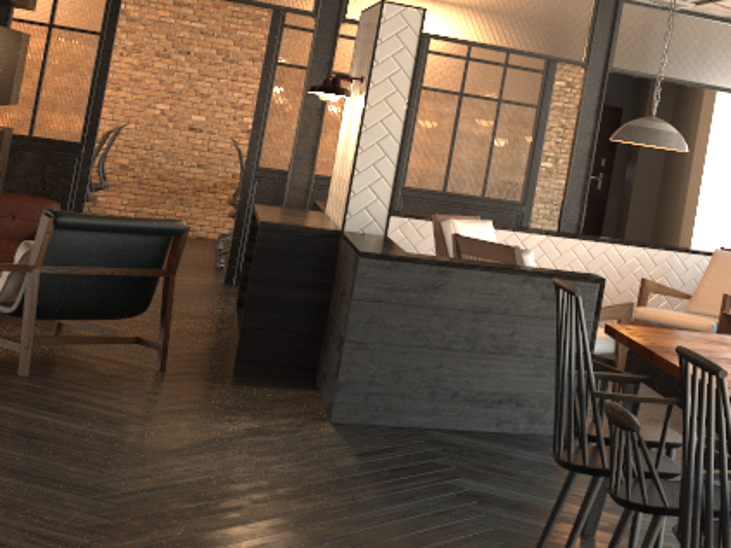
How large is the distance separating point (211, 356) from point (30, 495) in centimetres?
329

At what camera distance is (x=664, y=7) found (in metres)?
11.7

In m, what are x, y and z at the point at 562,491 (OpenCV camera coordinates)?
(0.63, 0.75, 5.12)

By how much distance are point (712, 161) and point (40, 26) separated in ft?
21.3

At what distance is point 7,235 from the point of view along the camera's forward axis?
10.8 meters

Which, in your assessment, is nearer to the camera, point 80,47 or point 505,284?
point 505,284

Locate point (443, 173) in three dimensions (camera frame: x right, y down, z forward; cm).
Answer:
(59, -82, 1282)

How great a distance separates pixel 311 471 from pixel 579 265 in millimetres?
4915

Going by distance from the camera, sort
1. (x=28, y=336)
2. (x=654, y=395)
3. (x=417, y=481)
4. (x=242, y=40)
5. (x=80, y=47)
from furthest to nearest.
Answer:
1. (x=242, y=40)
2. (x=80, y=47)
3. (x=654, y=395)
4. (x=28, y=336)
5. (x=417, y=481)

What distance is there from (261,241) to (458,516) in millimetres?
3013

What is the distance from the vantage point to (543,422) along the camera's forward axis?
772 cm

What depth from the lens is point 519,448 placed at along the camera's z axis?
7359 millimetres

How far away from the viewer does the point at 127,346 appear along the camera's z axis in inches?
367

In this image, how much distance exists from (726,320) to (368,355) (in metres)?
2.17

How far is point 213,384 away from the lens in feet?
27.5

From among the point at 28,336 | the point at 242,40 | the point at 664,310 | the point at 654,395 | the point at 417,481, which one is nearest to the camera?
the point at 417,481

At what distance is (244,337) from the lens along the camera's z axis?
8.73m

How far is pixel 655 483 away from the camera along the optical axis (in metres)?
4.33

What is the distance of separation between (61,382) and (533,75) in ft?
19.0

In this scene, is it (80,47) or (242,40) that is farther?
(242,40)

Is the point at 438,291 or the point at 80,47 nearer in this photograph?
the point at 438,291

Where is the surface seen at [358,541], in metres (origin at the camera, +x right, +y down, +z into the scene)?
(0.00, 0.93, 5.58)

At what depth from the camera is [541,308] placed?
25.1 feet
